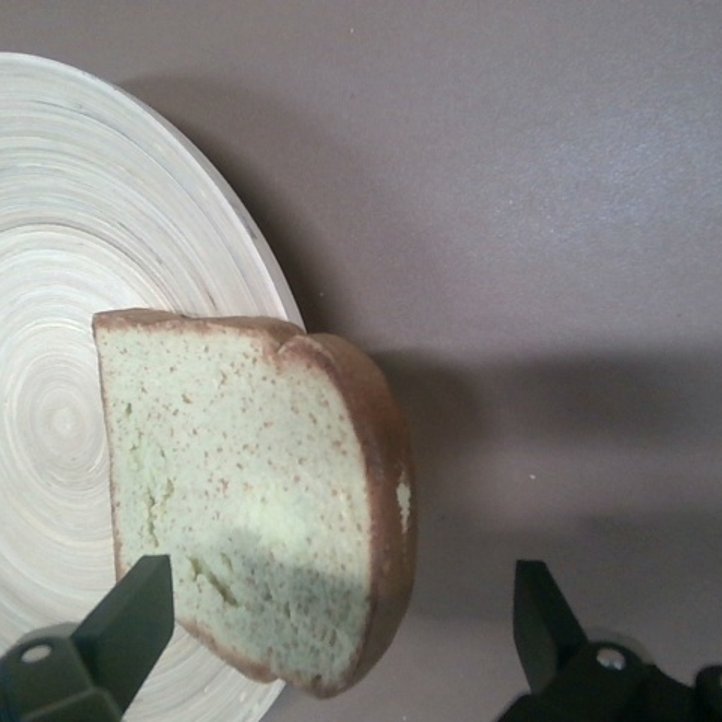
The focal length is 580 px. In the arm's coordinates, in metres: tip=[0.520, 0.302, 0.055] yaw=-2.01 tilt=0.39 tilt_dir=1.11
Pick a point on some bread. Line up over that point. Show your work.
Bread: at (260, 470)
Going straight down, the gripper lands at: (349, 575)
Error right in the picture ~ -0.026 m
Error up in the picture ~ 0.029 m
Picture right, in the arm's axes = (cos(yaw), sin(yaw)) = (cos(-2.01), sin(-2.01)) = (-0.425, -0.905)
Picture up, in the arm's axes = (-sin(yaw), cos(yaw)) = (0.905, -0.425)
Move = error right * picture right + error up * picture up = -0.026 * (-0.425, -0.905) + 0.029 * (0.905, -0.425) = (0.037, 0.011) m
New position = tip + move = (0.520, 0.302) + (0.037, 0.011) = (0.557, 0.313) m
Distance to move = sqrt(0.037**2 + 0.011**2) = 0.039 m
Already lined up (within 0.02 m)? 0.039 >= 0.02, so no
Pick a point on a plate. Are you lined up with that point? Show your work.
Plate: at (57, 203)
Going straight down, the gripper lands at: (349, 575)
Error right in the picture ~ -0.142 m
Error up in the picture ~ 0.117 m
Picture right, in the arm's axes = (cos(yaw), sin(yaw)) = (cos(-2.01), sin(-2.01)) = (-0.425, -0.905)
Picture up, in the arm's axes = (-sin(yaw), cos(yaw)) = (0.905, -0.425)
Move = error right * picture right + error up * picture up = -0.142 * (-0.425, -0.905) + 0.117 * (0.905, -0.425) = (0.166, 0.079) m
New position = tip + move = (0.520, 0.302) + (0.166, 0.079) = (0.686, 0.381) m
Distance to move = sqrt(0.166**2 + 0.079**2) = 0.184 m
Lined up (within 0.02 m)? 0.184 >= 0.02, so no
